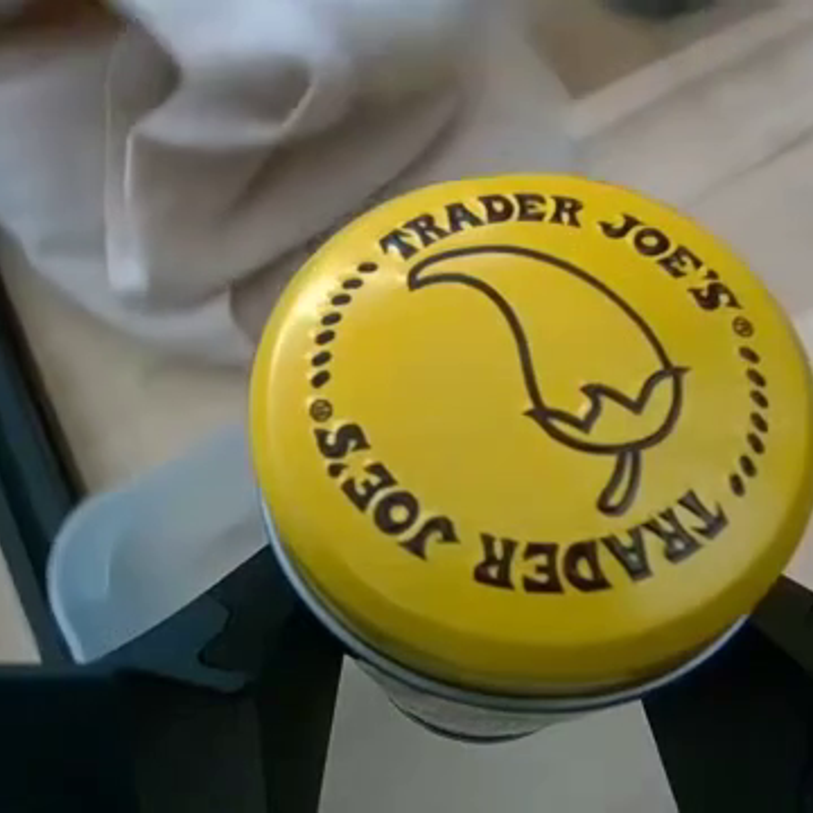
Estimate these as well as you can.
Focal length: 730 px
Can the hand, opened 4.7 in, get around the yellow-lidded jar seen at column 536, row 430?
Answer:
Yes
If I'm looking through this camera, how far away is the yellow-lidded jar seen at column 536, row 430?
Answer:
I'd say 59 mm.
